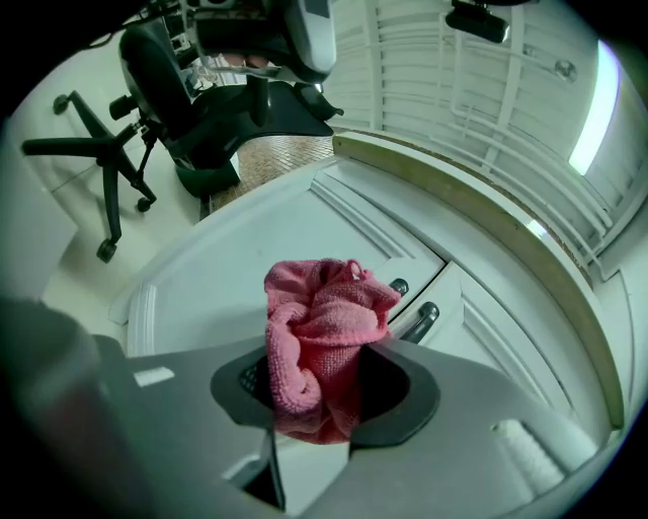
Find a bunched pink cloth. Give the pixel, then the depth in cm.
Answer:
(322,340), 7.6 cm

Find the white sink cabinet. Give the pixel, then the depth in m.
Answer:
(305,218), 0.223 m

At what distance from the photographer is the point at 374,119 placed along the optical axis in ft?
6.409

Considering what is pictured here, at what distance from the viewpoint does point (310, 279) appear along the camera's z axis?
107 mm

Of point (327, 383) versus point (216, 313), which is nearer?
point (327, 383)

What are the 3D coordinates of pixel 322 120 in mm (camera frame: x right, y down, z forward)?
(-20, -707, 643)

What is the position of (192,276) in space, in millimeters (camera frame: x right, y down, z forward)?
(-205, 32, 189)

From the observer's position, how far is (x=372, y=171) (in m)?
0.271

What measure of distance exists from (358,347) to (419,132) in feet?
9.082

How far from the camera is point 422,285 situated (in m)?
0.140

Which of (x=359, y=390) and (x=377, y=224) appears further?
(x=377, y=224)

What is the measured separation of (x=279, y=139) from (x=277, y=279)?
10.955 ft

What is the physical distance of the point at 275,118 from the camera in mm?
519

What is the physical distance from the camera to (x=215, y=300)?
0.533 ft

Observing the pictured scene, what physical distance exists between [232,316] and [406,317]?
0.590 ft

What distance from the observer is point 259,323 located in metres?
0.142

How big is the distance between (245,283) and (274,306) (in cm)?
9.9

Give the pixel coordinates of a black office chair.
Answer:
(174, 91)

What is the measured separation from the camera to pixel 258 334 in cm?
13.7

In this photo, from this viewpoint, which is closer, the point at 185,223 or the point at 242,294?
the point at 242,294
